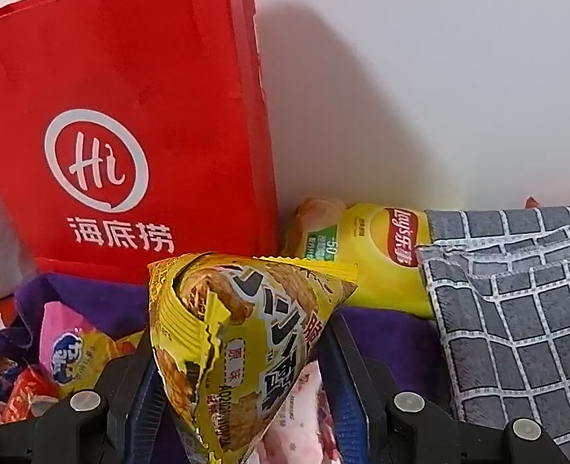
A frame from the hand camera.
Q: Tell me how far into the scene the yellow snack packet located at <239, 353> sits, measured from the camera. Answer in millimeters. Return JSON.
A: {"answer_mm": 77}
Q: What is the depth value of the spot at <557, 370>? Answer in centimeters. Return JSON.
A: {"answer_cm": 25.2}
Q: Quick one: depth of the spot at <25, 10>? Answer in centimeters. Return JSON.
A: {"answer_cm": 17.9}
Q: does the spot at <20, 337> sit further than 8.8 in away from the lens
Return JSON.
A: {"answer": true}
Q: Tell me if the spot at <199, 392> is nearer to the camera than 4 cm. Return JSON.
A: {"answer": false}
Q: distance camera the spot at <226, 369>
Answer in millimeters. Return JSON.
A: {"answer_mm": 75}
